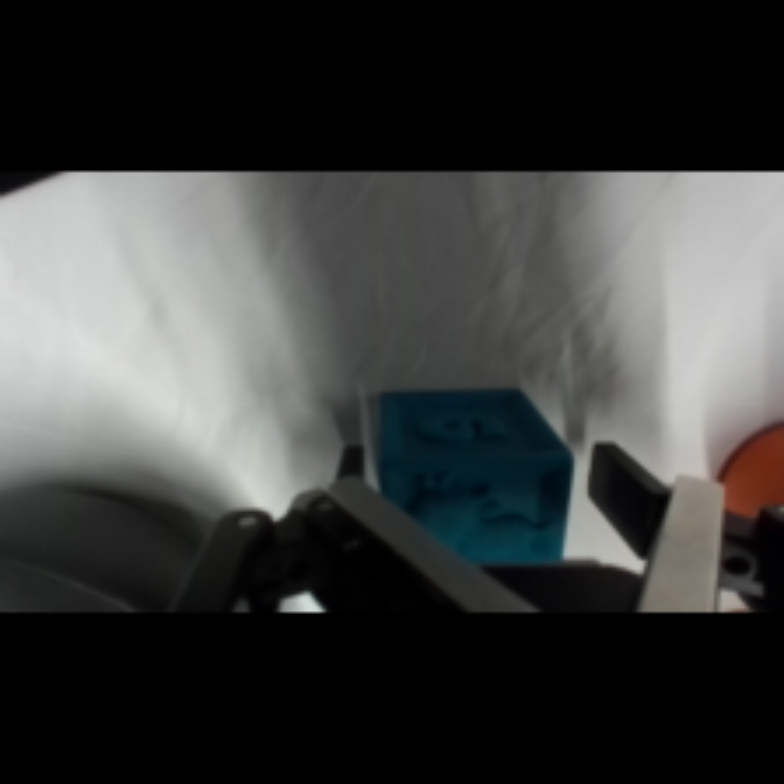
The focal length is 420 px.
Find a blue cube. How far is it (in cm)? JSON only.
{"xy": [484, 474], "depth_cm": 12.0}
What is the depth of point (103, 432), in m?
0.169
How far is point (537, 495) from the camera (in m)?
0.124
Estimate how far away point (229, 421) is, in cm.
16.8
